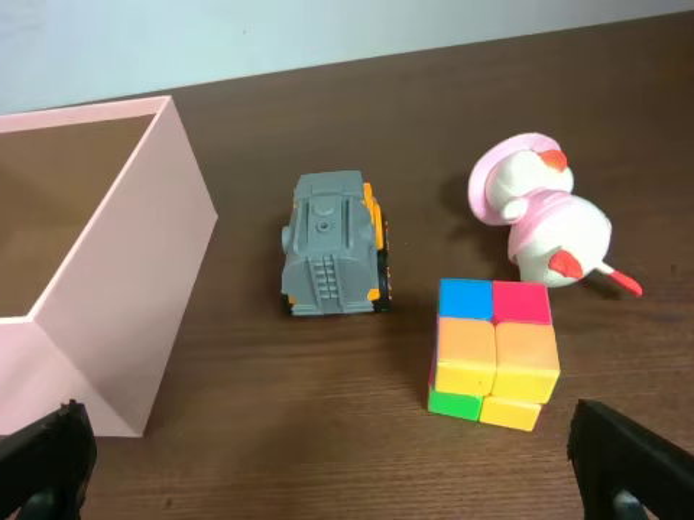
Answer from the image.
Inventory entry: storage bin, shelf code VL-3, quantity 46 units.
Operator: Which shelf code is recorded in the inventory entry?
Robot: The recorded shelf code is VL-3.
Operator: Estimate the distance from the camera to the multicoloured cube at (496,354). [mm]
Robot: About 202 mm.
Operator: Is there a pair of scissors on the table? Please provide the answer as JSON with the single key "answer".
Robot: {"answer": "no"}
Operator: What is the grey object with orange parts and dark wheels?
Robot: A toy vehicle
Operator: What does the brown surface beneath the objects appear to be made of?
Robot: The surface appears to be made of wood or a wood-effect material.
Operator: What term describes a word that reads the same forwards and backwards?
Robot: Such a word is called a palindrome.
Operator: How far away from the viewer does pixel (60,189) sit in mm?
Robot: About 347 mm.
